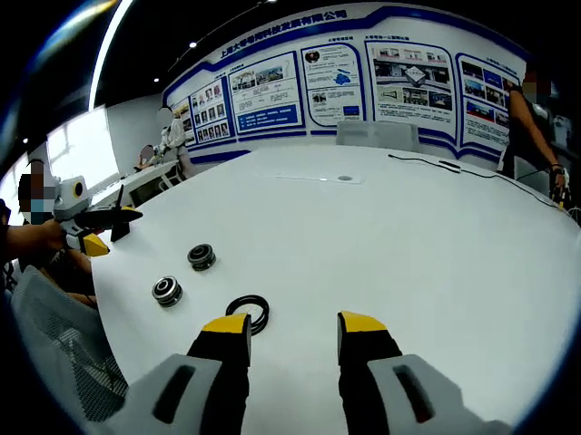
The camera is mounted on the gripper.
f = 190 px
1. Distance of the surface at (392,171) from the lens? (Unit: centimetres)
roughly 53.1cm
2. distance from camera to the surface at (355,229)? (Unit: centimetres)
roughly 29.0cm
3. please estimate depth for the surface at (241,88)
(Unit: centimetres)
roughly 213.0cm
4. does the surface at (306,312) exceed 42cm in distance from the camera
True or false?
false
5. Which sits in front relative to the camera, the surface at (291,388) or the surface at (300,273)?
the surface at (291,388)
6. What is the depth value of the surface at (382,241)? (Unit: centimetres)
roughly 25.6cm
